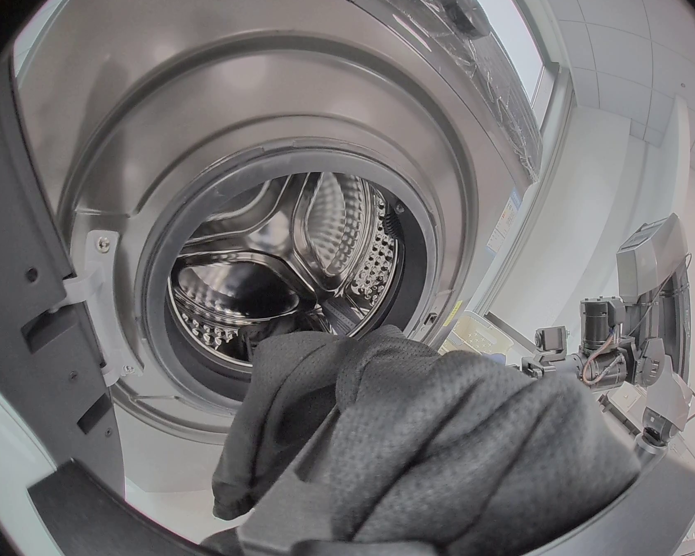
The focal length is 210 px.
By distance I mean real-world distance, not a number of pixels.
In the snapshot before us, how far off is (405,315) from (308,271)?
11.32 inches

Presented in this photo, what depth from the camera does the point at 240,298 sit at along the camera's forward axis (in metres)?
0.496

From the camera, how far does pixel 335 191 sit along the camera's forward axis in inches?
18.54

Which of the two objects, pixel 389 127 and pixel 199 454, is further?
pixel 199 454

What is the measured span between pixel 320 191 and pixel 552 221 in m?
2.377

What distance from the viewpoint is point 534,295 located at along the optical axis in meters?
1.685

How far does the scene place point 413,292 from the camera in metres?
0.289

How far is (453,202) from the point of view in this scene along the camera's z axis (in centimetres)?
22.5

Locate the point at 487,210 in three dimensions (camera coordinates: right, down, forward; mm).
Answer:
(187, -94, 248)

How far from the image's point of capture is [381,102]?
136 millimetres

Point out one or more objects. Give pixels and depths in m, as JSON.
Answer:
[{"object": "perforated steel drum", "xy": [332, 233], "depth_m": 0.518}]

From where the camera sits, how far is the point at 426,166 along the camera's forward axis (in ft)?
0.607

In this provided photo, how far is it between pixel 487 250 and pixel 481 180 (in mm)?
132

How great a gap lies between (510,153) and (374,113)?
0.207m

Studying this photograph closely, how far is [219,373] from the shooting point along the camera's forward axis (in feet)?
0.779

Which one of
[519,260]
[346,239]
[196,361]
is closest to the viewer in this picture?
[196,361]

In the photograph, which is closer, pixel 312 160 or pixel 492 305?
pixel 312 160

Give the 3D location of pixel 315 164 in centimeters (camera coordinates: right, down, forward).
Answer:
(-2.2, -7.7, 13.6)
